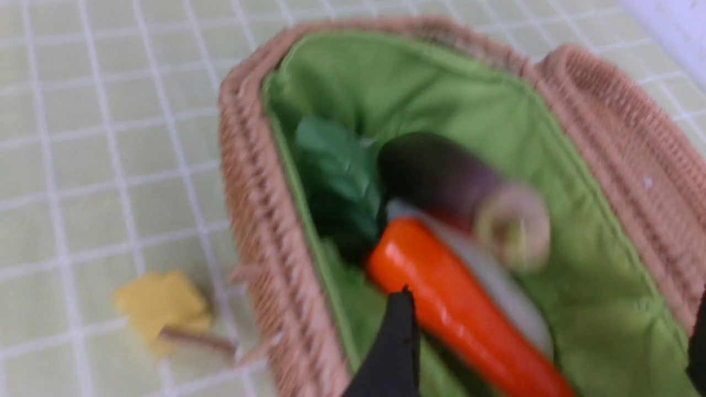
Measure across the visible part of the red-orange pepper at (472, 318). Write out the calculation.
Physical size: about 3.0 cm
Edge pixels: (446, 345), (491, 299)
Apparent size = sqrt((491 - 446)^2 + (345 - 299)^2) = 64 px
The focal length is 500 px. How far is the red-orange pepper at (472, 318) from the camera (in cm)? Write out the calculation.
Distance = focal length * physical size / apparent size = 500 * 3.0 / 64 = 23.4 cm
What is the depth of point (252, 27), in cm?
44.6
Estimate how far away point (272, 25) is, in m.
0.452
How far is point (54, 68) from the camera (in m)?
0.383
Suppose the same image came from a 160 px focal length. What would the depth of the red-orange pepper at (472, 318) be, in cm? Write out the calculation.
Distance = focal length * physical size / apparent size = 160 * 3.0 / 64 = 7.5 cm
